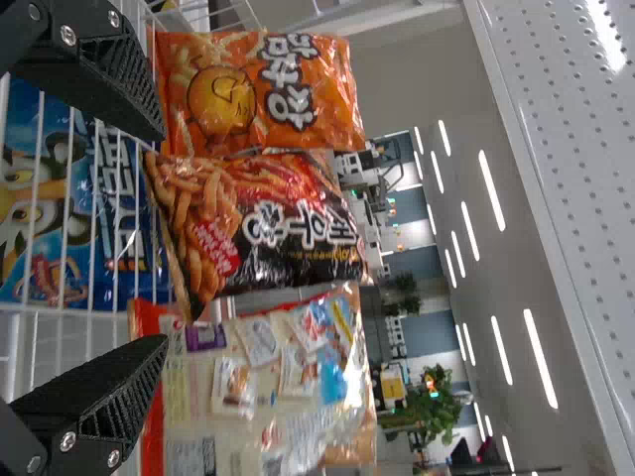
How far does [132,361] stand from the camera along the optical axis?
13.8 cm

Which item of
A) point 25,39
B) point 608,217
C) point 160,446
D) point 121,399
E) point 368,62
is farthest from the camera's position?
point 368,62

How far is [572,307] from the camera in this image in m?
0.337

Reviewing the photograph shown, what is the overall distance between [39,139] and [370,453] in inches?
17.39

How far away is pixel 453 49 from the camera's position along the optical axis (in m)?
1.835

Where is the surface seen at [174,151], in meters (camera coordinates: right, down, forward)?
(-0.149, -0.086, 0.394)

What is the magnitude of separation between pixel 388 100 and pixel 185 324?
2021 millimetres

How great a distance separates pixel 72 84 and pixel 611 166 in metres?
0.420

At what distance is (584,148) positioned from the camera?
0.369 metres

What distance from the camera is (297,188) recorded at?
37.6cm

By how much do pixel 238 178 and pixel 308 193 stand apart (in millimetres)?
70

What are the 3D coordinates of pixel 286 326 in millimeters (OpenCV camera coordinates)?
(-30, 77, 328)

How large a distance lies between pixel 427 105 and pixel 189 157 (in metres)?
2.014

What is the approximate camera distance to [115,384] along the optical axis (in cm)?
12.2

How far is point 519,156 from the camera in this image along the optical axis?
38.7 centimetres

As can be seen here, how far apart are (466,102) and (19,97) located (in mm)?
2211

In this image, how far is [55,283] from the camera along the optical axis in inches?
14.32

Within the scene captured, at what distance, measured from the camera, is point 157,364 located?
0.482ft

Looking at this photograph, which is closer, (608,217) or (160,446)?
(160,446)

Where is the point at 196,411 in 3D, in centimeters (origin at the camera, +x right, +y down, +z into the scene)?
(-9.0, 12.6, 27.9)

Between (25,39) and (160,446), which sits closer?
(25,39)

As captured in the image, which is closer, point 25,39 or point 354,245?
point 25,39

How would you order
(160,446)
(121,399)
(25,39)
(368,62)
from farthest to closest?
(368,62) > (160,446) > (121,399) > (25,39)
